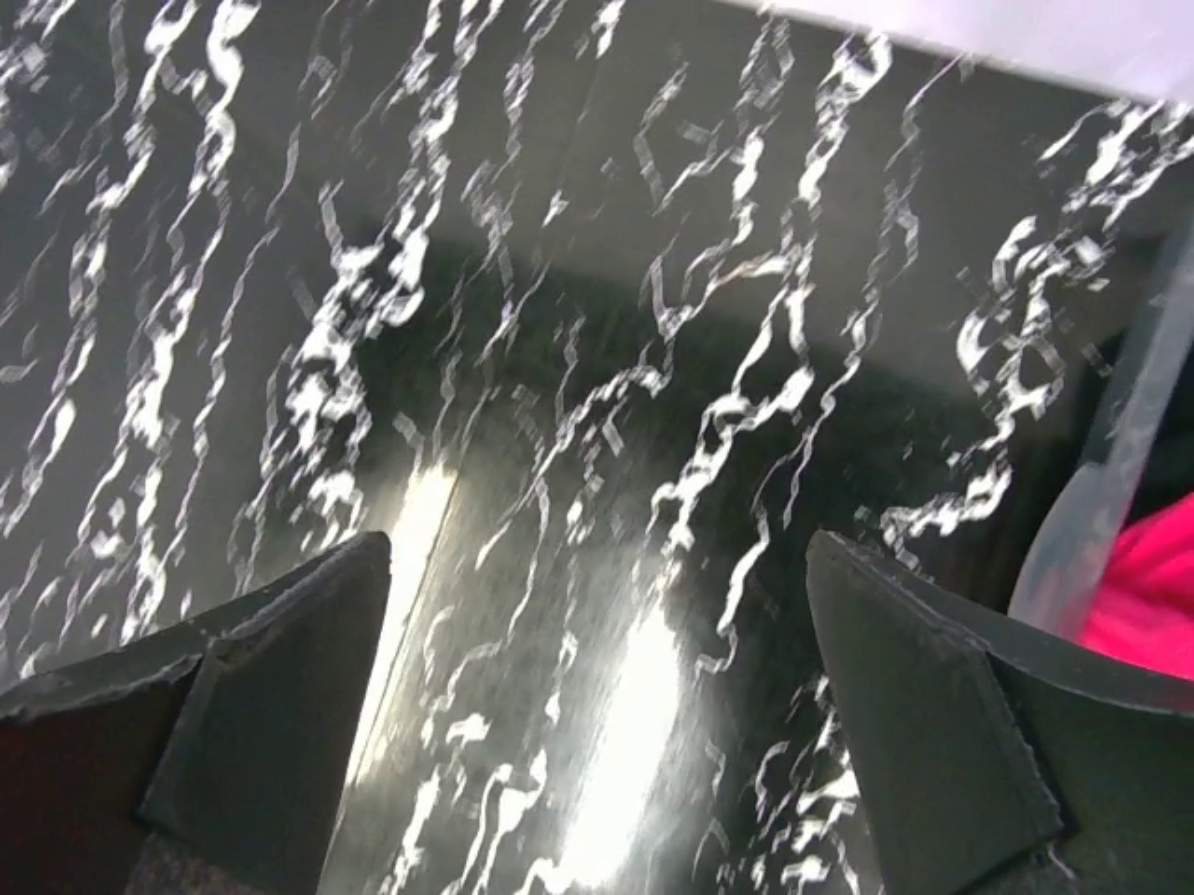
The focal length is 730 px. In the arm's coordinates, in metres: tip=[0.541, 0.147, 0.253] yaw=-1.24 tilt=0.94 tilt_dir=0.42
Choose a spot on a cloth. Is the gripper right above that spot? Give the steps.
Cloth: at (1142, 610)
Spot straight below the gripper: (660, 520)
Error right in the image ≈ 0.182 m
Error up in the image ≈ -0.032 m
Image right, in the arm's axes = (cos(yaw), sin(yaw)) = (cos(-1.24), sin(-1.24)) = (0.325, -0.946)
Image up, in the arm's axes = (-sin(yaw), cos(yaw)) = (0.946, 0.325)
Move = error right * image right + error up * image up = 0.182 * (0.325, -0.946) + (-0.032) * (0.946, 0.325) = (0.029, -0.183) m
Target = tip + move = (0.541, 0.147) + (0.029, -0.183) = (0.570, -0.036) m
Length of the move = sqrt(0.029^2 + (-0.183)^2) = 0.185 m
Lined up (within 0.02 m)? 0.185 >= 0.02, so no
